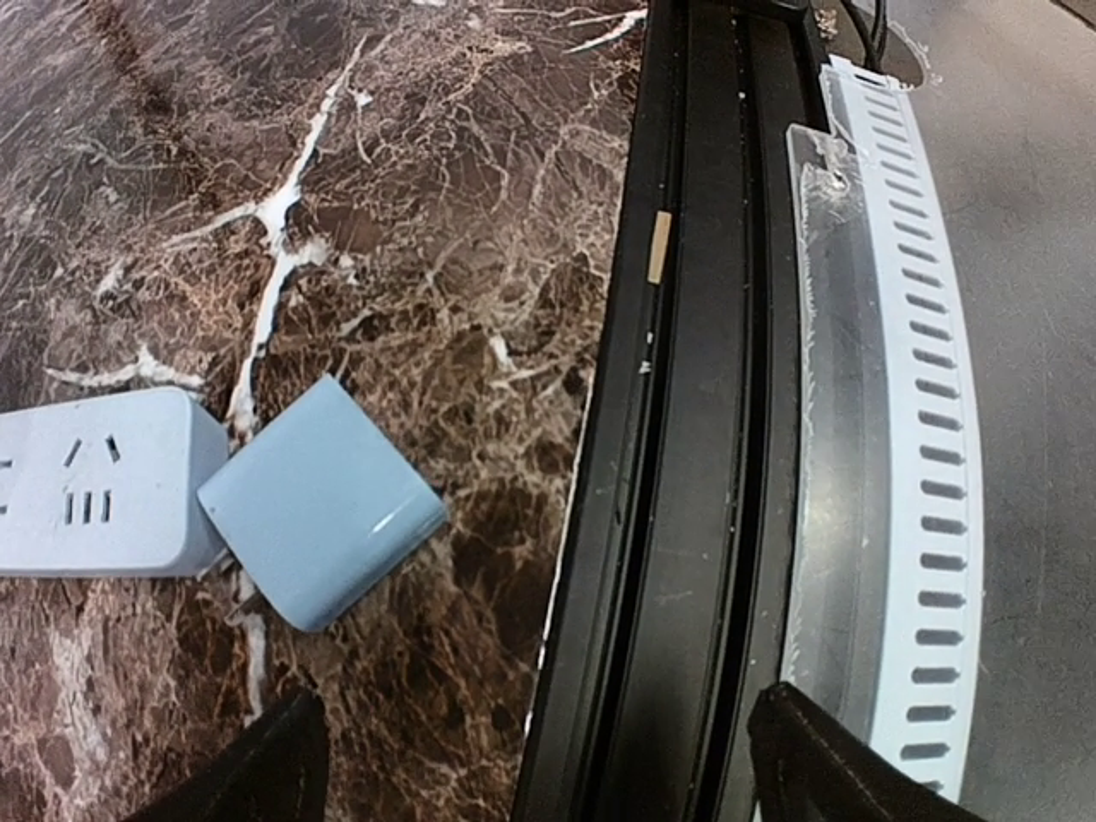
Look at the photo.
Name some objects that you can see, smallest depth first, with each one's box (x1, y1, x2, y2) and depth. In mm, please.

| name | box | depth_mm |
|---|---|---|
| white power strip | [0, 389, 228, 577] | 113 |
| light blue box | [199, 377, 447, 630] | 115 |

